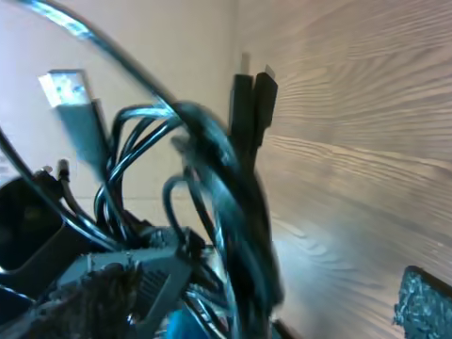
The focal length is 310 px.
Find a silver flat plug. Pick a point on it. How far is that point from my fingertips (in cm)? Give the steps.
Where the fingertips would meet: pixel (268, 280), depth: about 9.5 cm
Silver flat plug: pixel (70, 90), depth: about 11.1 cm
Ahead = object depth - fingertip depth = 11.1 - 9.5 = 1.6 cm
Right of the fingertips: about -7.3 cm
Down from the fingertips: about -6.3 cm
Distance = sqrt(ahead^2 + right^2 + down^2) = sqrt(1.6^2 + (-7.3)^2 + (-6.3)^2) = 9.8 cm
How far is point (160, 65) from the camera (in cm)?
82.9
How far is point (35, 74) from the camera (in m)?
0.714
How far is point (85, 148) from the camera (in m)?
0.123
